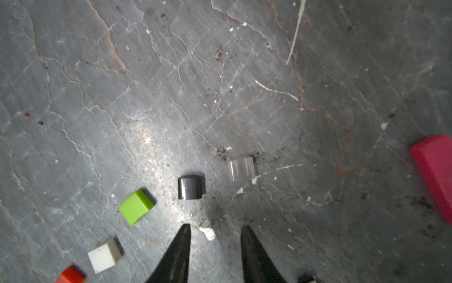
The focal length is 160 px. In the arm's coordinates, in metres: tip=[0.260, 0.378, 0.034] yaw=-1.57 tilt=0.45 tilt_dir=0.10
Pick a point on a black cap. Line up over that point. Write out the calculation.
Black cap: pixel (189, 183)
Spot straight below the gripper: (220, 214)
Offset right in the image ≈ -0.023 m
Offset up in the image ≈ 0.024 m
Image right, in the arm's axes = (cos(yaw), sin(yaw)) = (cos(-1.57), sin(-1.57)) = (0.001, -1.000)
Image up, in the arm's axes = (-sin(yaw), cos(yaw)) = (1.000, 0.001)
Move = offset right × image right + offset up × image up = -0.023 × (0.001, -1.000) + 0.024 × (1.000, 0.001) = (0.024, 0.023) m
Goal = tip + move = (0.260, 0.378) + (0.024, 0.023) = (0.284, 0.401) m
Length of the move = √(0.024² + 0.023²) = 0.033 m
Lined up to begin with (within 0.02 m)? 0.033 ≥ 0.02, so no
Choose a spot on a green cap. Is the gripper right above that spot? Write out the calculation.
Green cap: pixel (137, 204)
Spot straight below the gripper: (220, 214)
Offset right in the image ≈ -0.061 m
Offset up in the image ≈ 0.008 m
Image right, in the arm's axes = (cos(yaw), sin(yaw)) = (cos(-1.57), sin(-1.57)) = (0.001, -1.000)
Image up, in the arm's axes = (-sin(yaw), cos(yaw)) = (1.000, 0.001)
Move = offset right × image right + offset up × image up = -0.061 × (0.001, -1.000) + 0.008 × (1.000, 0.001) = (0.008, 0.061) m
Goal = tip + move = (0.260, 0.378) + (0.008, 0.061) = (0.268, 0.439) m
Length of the move = √(0.008² + 0.061²) = 0.062 m
Lined up (within 0.02 m)? 0.062 ≥ 0.02, so no
